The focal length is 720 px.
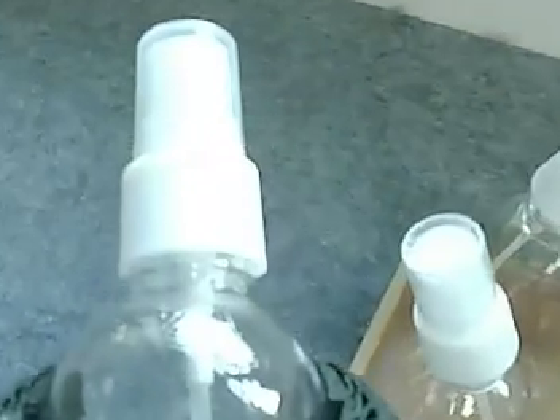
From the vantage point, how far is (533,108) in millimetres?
384

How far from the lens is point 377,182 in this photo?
1.164 ft

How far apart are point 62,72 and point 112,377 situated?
0.347 metres

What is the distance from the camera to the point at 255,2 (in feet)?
1.469

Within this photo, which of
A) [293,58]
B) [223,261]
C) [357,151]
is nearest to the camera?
[223,261]

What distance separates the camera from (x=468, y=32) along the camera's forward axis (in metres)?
0.424

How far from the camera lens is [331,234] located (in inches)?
13.19

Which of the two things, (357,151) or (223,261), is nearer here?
(223,261)

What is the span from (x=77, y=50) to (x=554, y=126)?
10.49 inches

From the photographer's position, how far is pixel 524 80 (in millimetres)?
398

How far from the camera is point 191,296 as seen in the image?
97 mm

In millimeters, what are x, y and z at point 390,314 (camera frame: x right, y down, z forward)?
(37, 35, 245)

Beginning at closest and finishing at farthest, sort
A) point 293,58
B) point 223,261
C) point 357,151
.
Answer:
point 223,261, point 357,151, point 293,58

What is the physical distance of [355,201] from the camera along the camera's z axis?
34.8 cm

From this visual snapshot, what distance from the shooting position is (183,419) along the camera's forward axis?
94 mm

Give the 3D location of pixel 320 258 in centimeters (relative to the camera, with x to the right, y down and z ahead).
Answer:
(1.8, 2.2, 32.7)

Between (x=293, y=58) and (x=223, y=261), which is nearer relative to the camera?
(x=223, y=261)

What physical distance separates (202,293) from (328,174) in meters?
0.266

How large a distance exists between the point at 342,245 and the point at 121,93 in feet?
0.522

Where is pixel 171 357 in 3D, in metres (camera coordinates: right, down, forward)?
(-0.015, 0.020, 0.095)

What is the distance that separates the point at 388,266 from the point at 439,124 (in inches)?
3.69

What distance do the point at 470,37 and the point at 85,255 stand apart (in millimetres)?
247

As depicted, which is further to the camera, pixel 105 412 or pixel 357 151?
pixel 357 151
